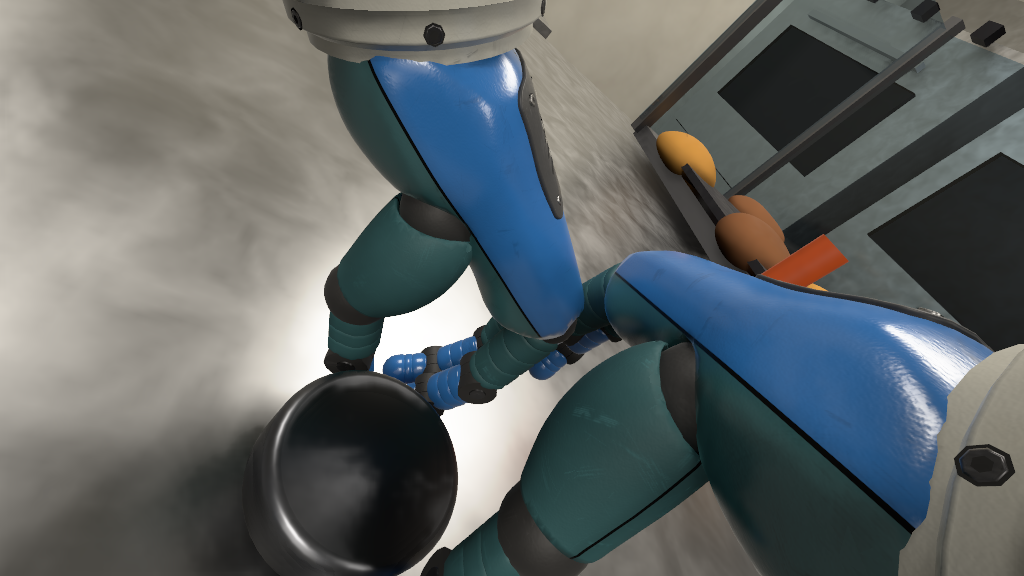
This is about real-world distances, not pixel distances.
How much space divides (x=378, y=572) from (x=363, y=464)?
0.03 metres

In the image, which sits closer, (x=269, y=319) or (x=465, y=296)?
(x=269, y=319)

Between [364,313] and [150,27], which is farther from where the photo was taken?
[150,27]

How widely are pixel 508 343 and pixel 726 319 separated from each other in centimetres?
9.1

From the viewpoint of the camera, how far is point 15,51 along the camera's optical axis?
7.56 inches

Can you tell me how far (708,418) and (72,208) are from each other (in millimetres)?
229

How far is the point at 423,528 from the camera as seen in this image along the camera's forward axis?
0.13m

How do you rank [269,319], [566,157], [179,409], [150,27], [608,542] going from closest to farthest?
[608,542] → [179,409] → [269,319] → [150,27] → [566,157]

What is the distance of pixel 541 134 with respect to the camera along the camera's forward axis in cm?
11.3

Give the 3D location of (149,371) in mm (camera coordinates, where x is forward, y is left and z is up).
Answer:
(154, 127, -29)

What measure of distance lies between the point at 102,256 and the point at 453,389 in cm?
14.2

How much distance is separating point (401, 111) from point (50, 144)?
0.19 m

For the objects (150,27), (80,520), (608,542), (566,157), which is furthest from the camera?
(566,157)

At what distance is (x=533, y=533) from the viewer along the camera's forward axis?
3.58 inches

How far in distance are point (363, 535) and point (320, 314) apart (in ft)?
0.40

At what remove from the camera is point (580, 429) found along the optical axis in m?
0.09

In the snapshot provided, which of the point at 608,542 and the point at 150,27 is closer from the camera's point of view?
the point at 608,542

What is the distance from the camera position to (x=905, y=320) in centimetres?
6.1

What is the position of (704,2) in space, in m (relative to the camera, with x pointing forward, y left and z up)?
(2.809, -1.231, 1.826)

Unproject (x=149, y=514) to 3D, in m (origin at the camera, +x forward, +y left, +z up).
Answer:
(0.132, 0.109, -0.068)

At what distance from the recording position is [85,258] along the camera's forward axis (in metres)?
0.16

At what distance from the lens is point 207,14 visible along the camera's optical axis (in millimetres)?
299

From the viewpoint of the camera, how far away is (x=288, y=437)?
12.2 centimetres
